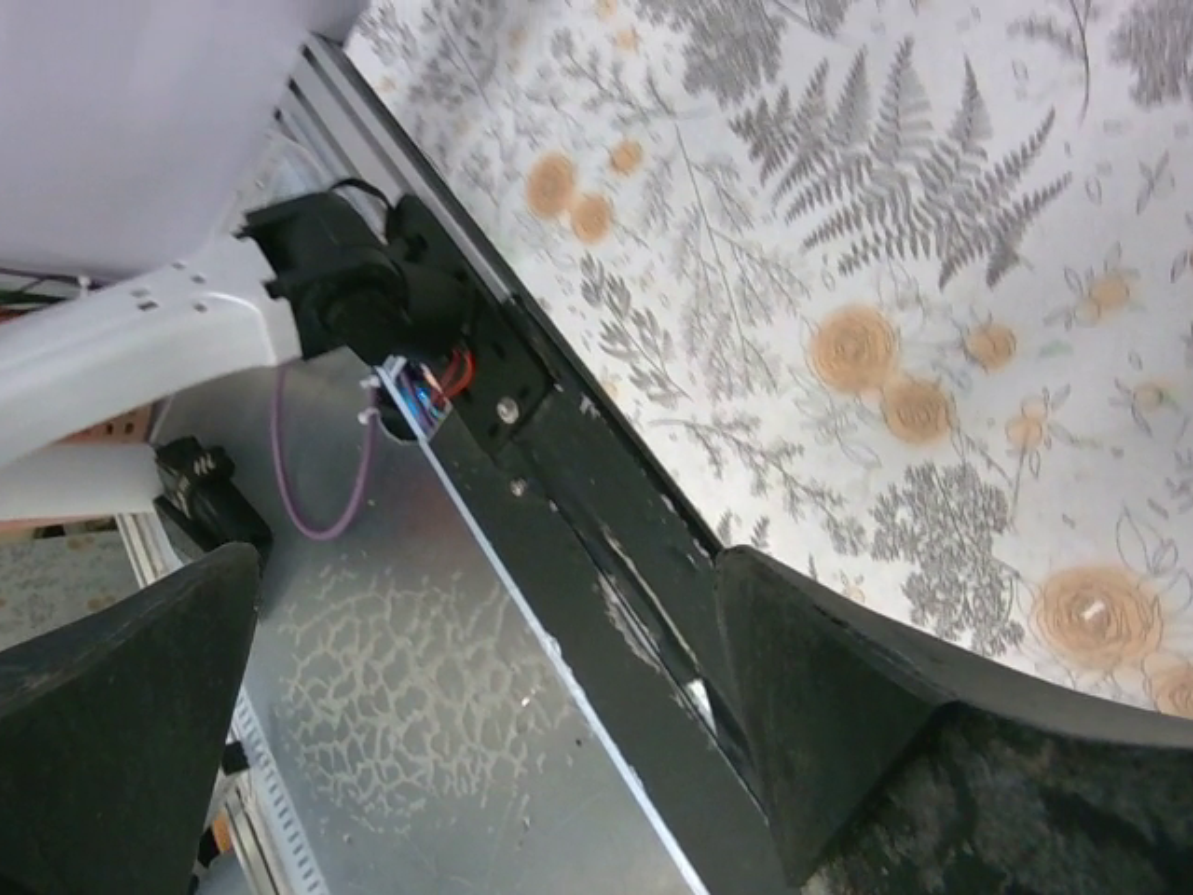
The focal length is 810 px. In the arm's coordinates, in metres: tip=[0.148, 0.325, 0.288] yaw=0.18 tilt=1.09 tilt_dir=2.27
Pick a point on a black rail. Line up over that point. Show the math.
Black rail: at (588, 541)
Going straight down, the gripper lands at: (934, 498)
Error right in the picture: about -0.188 m
Error up in the picture: about -0.030 m
Picture right, in the arm's axes = (cos(yaw), sin(yaw)) = (cos(0.18), sin(0.18)) = (0.984, 0.179)
Picture up, in the arm's axes = (-sin(yaw), cos(yaw)) = (-0.179, 0.984)
Move = error right * picture right + error up * picture up = -0.188 * (0.984, 0.179) + (-0.030) * (-0.179, 0.984) = (-0.180, -0.063) m
New position = tip + move = (0.148, 0.325) + (-0.180, -0.063) = (-0.032, 0.262) m
Length of the move = sqrt((-0.180)^2 + (-0.063)^2) = 0.191 m
Lined up before moving (within 0.02 m)? 0.191 >= 0.02, so no
